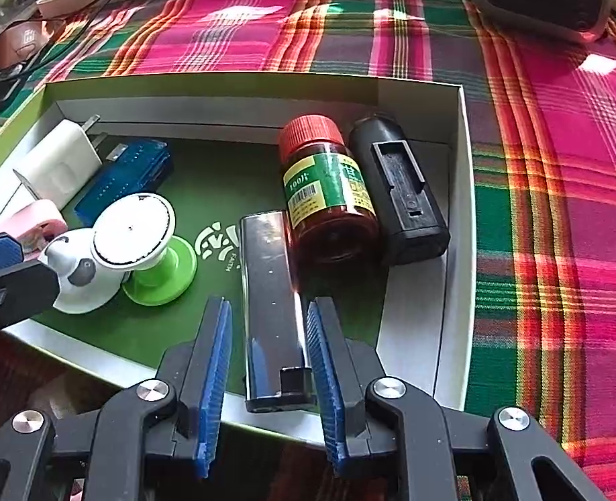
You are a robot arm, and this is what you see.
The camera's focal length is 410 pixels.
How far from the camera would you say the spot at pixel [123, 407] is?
73mm.
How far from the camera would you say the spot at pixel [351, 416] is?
77mm.
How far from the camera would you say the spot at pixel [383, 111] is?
180mm.
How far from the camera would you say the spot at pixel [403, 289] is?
153mm.
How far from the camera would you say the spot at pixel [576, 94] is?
211mm.
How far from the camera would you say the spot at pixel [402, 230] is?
143mm.
